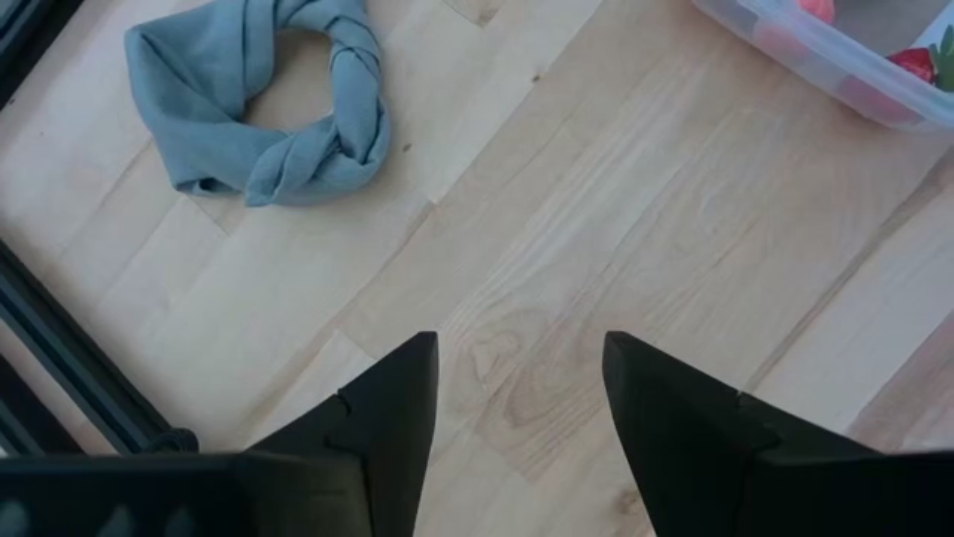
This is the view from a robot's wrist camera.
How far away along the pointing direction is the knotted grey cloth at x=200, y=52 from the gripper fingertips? Around 21.5 cm to go.
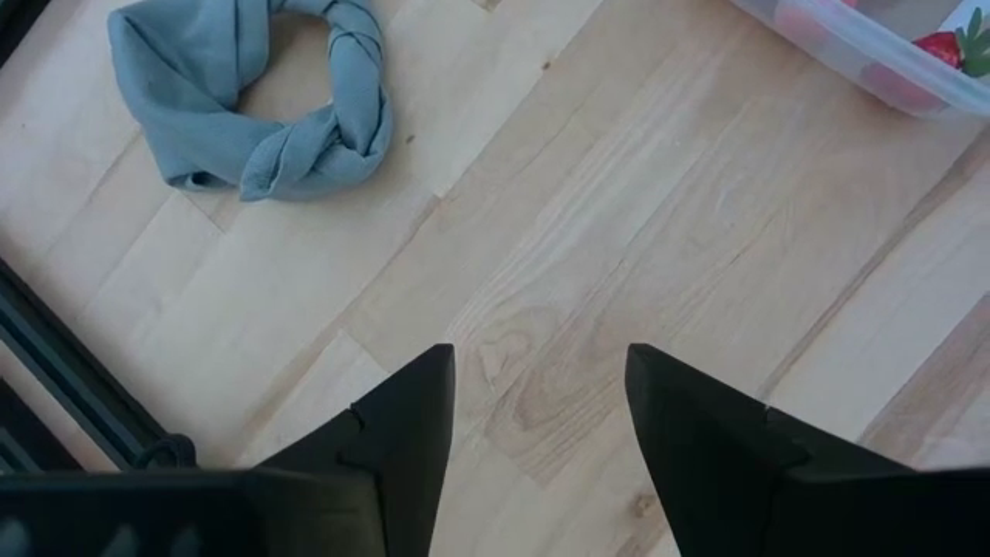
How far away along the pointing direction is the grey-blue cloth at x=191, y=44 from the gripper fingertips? Around 20.9 cm to go.
